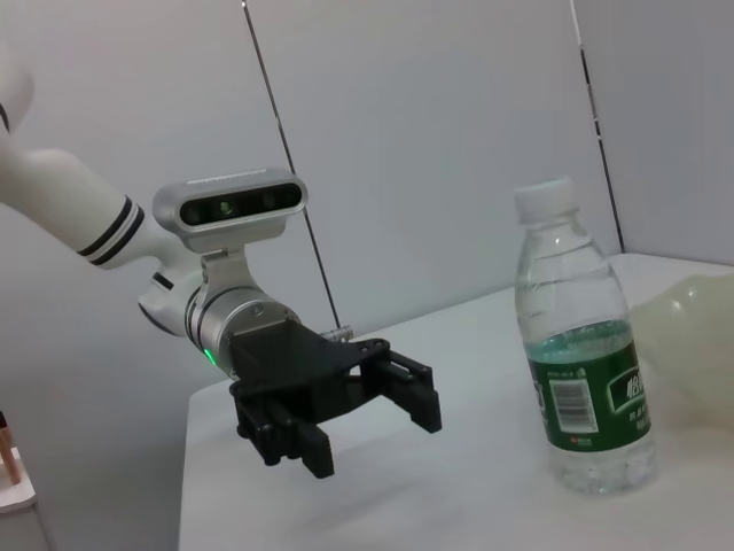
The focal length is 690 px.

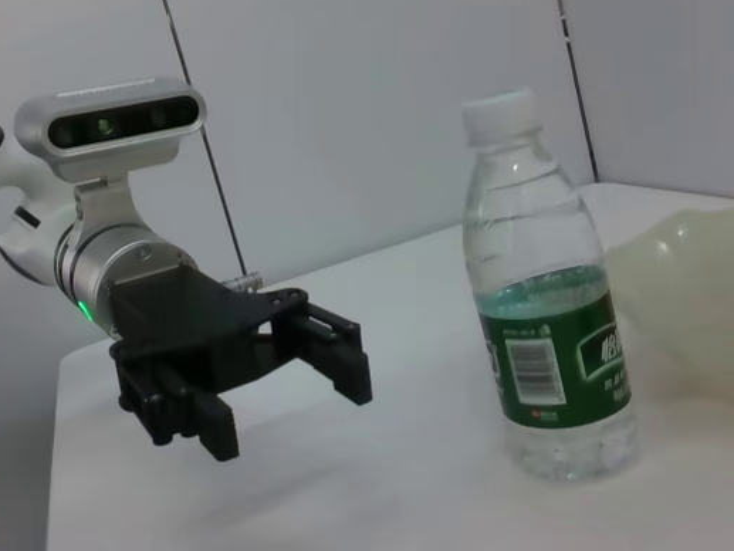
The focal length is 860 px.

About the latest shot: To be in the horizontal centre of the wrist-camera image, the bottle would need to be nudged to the left.
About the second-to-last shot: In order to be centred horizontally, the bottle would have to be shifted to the left.
